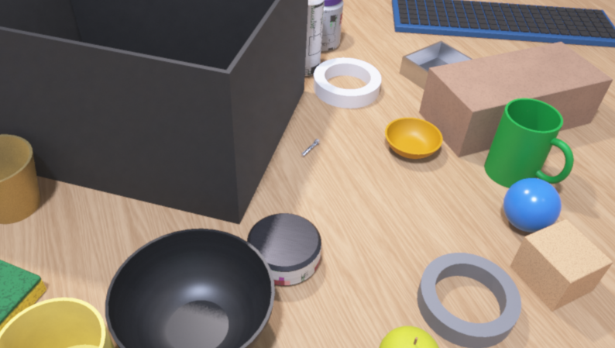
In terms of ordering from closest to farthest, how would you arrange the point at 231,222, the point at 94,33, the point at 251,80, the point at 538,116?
the point at 251,80 < the point at 231,222 < the point at 538,116 < the point at 94,33

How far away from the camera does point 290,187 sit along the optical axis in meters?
0.718

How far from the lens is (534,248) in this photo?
23.33 inches

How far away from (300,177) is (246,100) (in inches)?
7.01

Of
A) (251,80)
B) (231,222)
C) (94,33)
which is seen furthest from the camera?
(94,33)

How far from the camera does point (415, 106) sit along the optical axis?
861 mm

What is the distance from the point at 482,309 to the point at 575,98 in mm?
379

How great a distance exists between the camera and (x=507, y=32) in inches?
40.12

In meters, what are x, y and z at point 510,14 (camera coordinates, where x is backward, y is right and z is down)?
(-1.068, 0.402, -0.315)

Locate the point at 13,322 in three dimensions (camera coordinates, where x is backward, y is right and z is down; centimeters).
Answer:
(-46.9, -25.6, 12.9)

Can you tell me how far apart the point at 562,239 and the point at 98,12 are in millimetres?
760

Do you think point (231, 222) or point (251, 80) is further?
point (231, 222)

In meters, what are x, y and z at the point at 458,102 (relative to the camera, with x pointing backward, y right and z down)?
(-0.744, 0.209, -0.098)

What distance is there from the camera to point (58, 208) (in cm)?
67.5

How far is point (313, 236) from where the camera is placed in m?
0.615

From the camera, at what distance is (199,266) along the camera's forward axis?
23.25 inches

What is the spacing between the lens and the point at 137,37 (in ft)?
2.921

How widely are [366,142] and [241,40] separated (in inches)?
9.99

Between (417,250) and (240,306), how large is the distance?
0.223 metres

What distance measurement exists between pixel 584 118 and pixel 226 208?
570 mm

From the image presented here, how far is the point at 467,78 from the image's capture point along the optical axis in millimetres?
776
